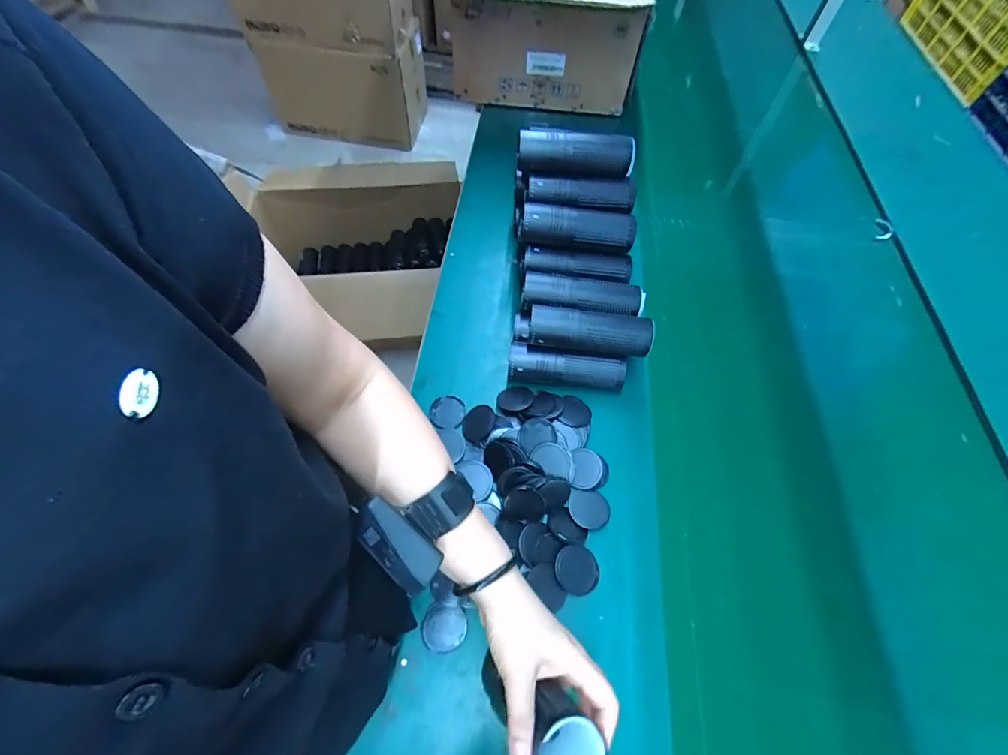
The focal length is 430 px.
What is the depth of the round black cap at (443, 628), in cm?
46.4
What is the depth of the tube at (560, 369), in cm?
61.4
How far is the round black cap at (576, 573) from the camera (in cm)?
49.7
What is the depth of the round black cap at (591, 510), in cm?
54.0
